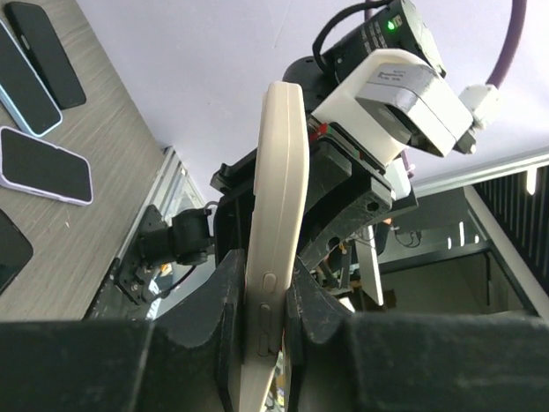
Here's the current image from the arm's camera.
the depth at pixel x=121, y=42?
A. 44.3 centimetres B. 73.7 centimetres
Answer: B
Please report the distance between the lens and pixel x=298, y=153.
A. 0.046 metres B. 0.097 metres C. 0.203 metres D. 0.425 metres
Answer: B
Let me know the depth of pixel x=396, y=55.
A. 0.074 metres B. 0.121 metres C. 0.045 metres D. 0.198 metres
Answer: D
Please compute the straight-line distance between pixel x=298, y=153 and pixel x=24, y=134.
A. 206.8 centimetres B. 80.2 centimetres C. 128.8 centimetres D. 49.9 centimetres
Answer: D
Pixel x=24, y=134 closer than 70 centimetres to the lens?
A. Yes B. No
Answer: A
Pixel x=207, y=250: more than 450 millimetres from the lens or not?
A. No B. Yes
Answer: B
